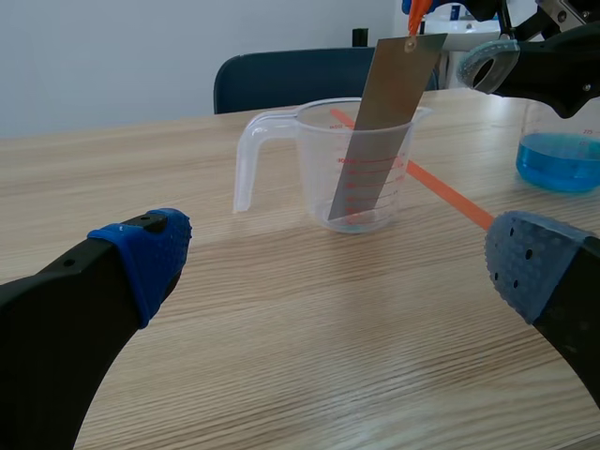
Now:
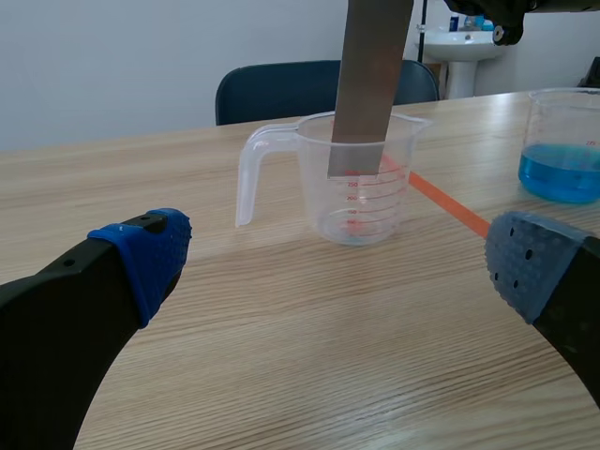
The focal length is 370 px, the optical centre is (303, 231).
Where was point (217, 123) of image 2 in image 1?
[215, 111]
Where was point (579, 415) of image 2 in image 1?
[569, 396]
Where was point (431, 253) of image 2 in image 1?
[428, 241]
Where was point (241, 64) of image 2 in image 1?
[240, 52]
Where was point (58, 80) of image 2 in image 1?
[54, 67]
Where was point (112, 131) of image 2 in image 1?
[109, 120]
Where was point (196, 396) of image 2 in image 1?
[194, 378]
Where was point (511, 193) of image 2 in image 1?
[508, 182]
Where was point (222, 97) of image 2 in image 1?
[220, 85]
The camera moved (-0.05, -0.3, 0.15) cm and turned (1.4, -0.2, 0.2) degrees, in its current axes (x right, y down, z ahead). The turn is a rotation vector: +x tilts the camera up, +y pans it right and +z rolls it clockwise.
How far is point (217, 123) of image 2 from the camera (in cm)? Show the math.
Match in image 1: (215, 111)
Lens distortion: small
With the camera's turn undone = (215, 111) rotated by (-1.4, 0.2, -0.2) degrees = (217, 121)
Parallax in y = 121 - 123 = -2 px, too small to triangulate
Estimated depth ≈ 69.2 cm
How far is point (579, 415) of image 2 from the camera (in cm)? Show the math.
Match in image 1: (569, 396)
Lens distortion: small
With the camera's turn undone = (569, 396) rotated by (-1.4, 0.2, -0.2) degrees = (575, 406)
Parallax in y = 406 - 415 = -9 px, too small to triangulate
Estimated depth ≈ 16.2 cm
